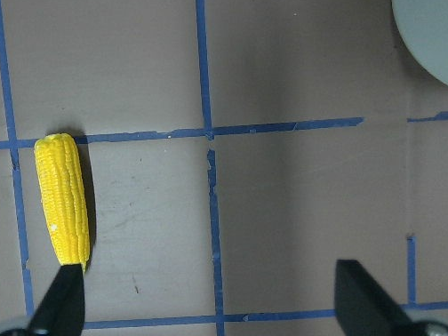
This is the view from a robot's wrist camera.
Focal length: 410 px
> How far is the corn at pixel (64,209) from the end of the gripper fingers, in millimeters?
About 348 mm straight-line.
